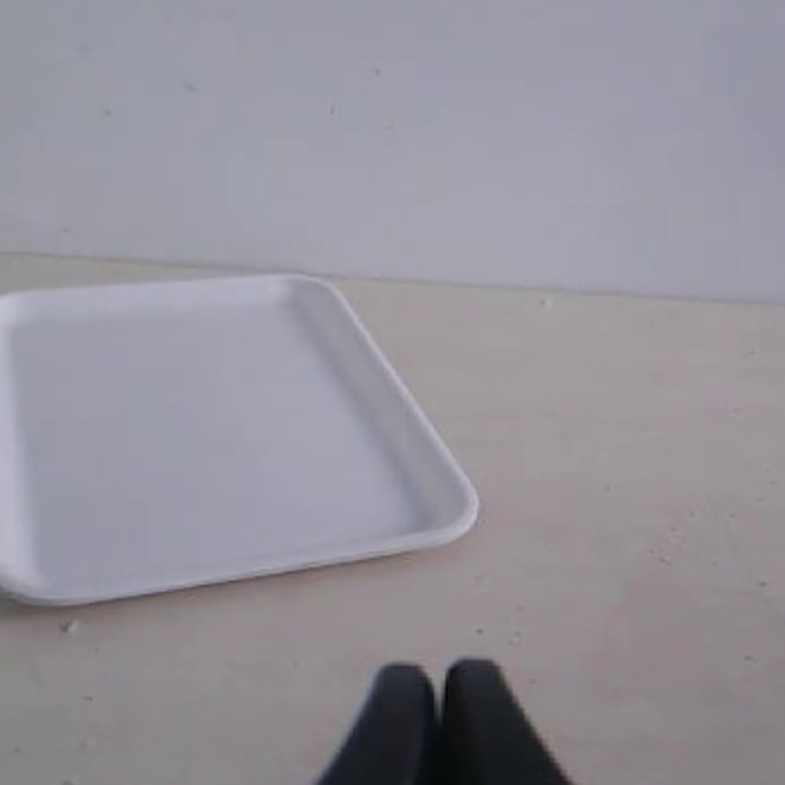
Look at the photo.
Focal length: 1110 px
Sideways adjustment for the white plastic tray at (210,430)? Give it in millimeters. 105 mm left
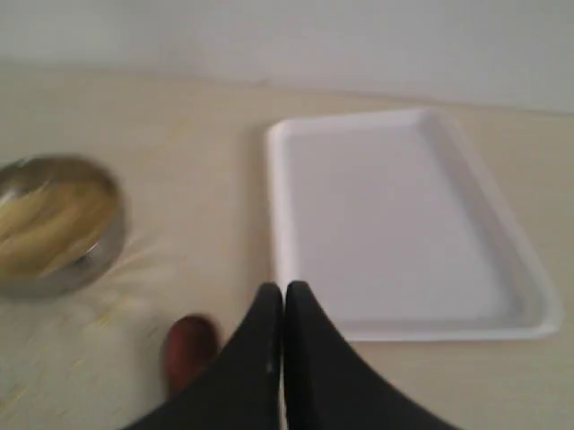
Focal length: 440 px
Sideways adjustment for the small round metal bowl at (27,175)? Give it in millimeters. 218 mm left
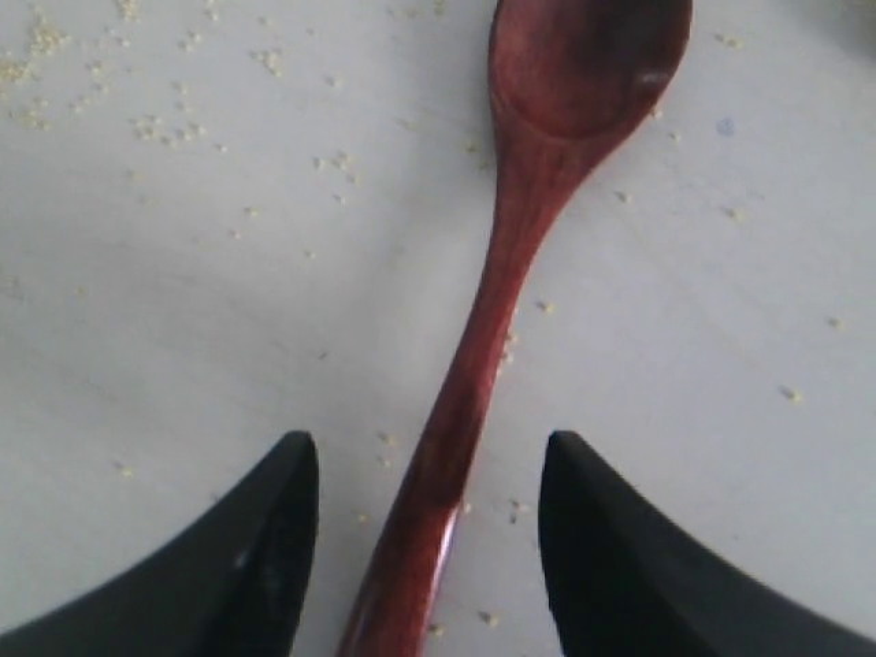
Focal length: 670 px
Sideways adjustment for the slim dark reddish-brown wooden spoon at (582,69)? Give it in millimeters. 33 mm right
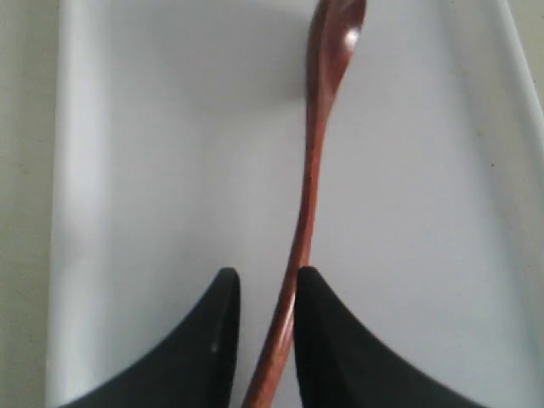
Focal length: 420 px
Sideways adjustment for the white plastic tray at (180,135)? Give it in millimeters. 37 mm left
